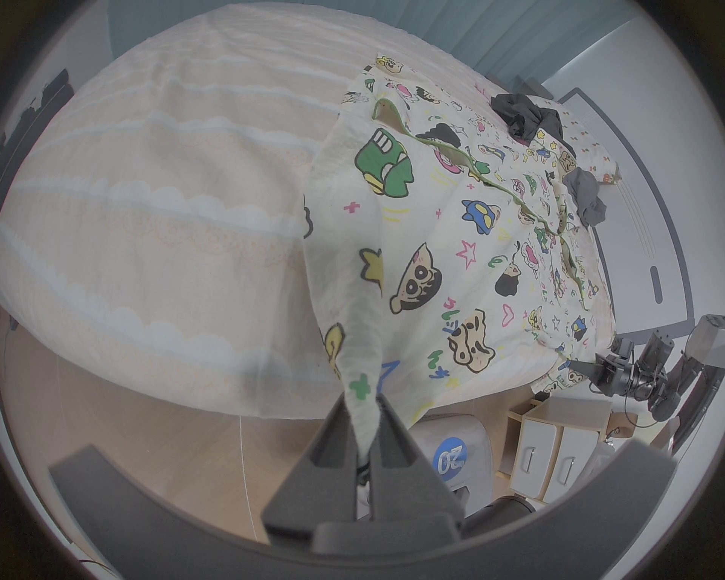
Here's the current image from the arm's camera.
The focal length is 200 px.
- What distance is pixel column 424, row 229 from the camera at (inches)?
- 4.9 inches, roughly.
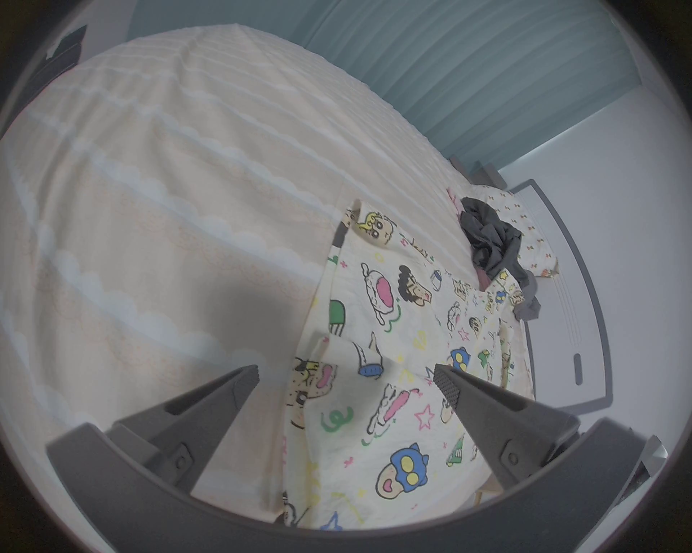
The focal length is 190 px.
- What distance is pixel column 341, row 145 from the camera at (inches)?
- 9.9 inches, roughly.
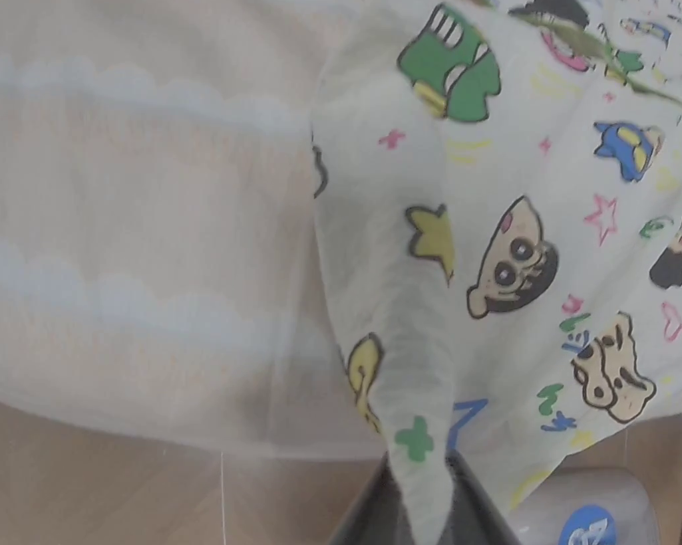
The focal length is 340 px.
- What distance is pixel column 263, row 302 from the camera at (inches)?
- 4.6 inches, roughly.
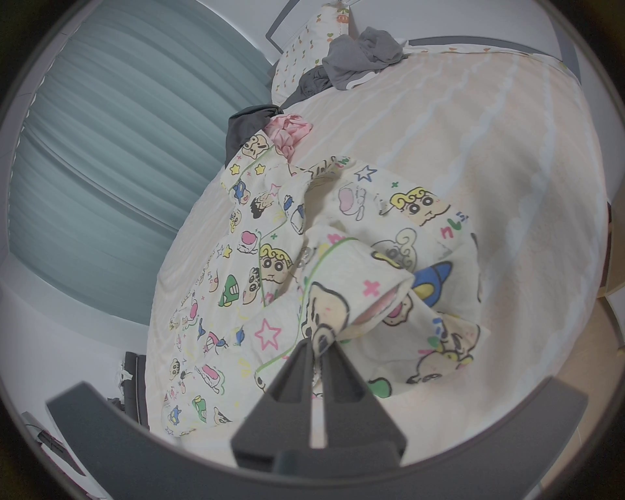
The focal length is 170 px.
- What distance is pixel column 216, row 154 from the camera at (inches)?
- 46.2 inches, roughly.
